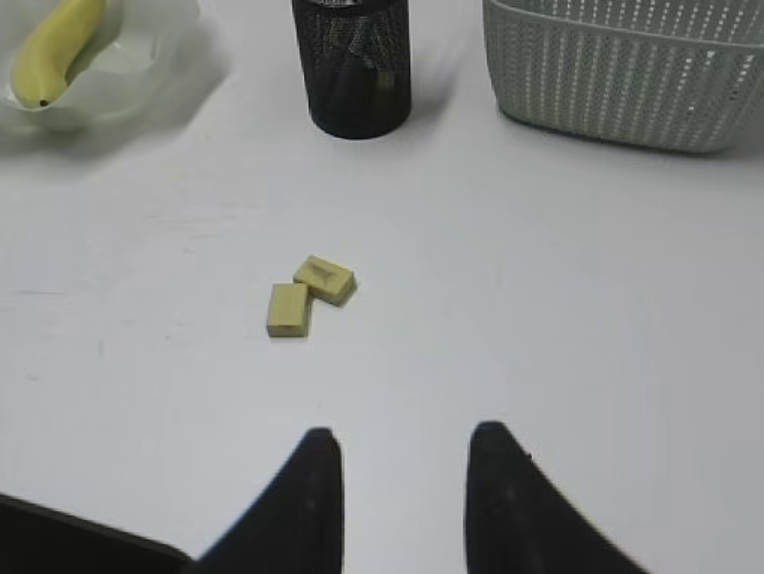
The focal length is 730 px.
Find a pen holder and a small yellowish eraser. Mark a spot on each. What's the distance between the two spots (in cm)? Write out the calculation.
Pen holder: pixel (355, 41), depth ≈ 45.6 cm
Small yellowish eraser: pixel (331, 284), depth ≈ 41.0 cm
Offset in the image plane ≈ 15.3 cm
Depth offset = 45.6 - 41.0 = 4.6 cm
Total distance = sqrt(offset in the image plane^2 + depth offset^2) = sqrt(15.3^2 + 4.6^2) = 16.0 cm
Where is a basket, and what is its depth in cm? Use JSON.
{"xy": [655, 74], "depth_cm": 43.3}
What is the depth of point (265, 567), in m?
0.079
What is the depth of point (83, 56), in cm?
57.9
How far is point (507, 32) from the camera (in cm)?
45.3
